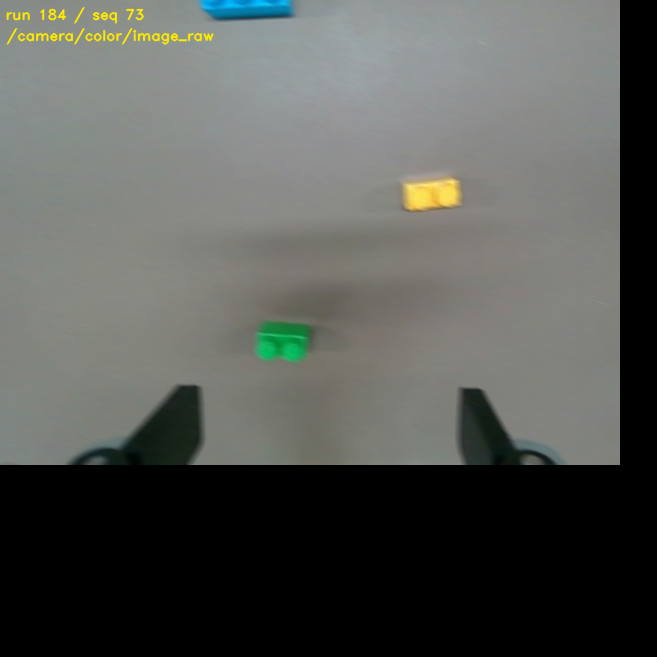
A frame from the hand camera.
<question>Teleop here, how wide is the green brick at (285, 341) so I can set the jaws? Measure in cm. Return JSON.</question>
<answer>{"result_cm": 6.6}</answer>
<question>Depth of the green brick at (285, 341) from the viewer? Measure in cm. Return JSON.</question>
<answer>{"result_cm": 56.8}</answer>
